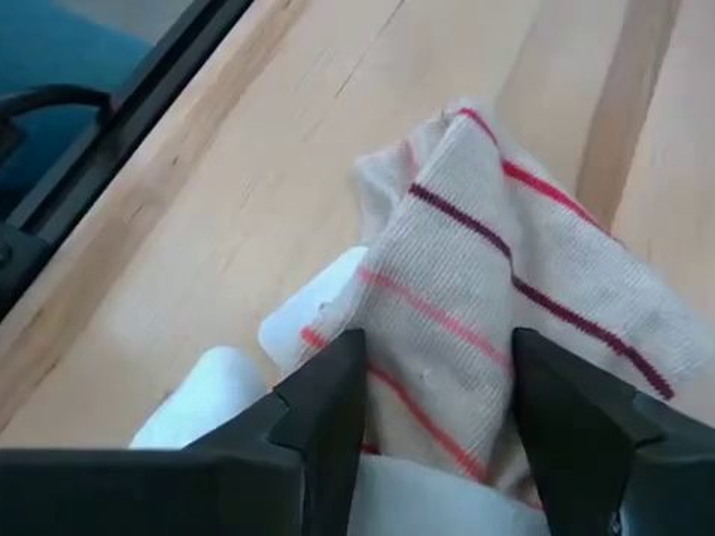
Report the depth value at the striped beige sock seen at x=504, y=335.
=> I'd estimate 9.8 cm.
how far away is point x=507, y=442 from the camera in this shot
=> Roughly 9.9 cm.
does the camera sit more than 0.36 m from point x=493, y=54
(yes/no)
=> No
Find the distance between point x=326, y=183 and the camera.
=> The depth is 14.1 cm.
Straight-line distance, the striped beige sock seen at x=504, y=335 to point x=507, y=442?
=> About 2.3 cm, straight-line.
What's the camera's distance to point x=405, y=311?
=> It's about 10.1 cm away.
